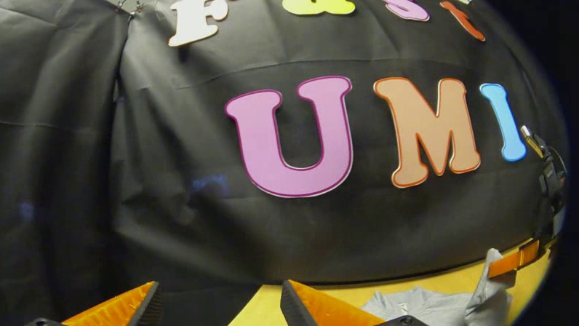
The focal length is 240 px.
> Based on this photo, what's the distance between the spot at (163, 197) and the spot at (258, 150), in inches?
About 12.3 inches apart.
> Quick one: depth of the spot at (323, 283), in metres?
About 0.615 metres.
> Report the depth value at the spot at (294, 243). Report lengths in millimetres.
About 611 millimetres.
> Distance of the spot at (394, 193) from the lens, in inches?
The depth is 22.4 inches.
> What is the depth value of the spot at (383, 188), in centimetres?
57.3 centimetres from the camera.
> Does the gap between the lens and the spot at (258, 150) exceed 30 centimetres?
Yes.
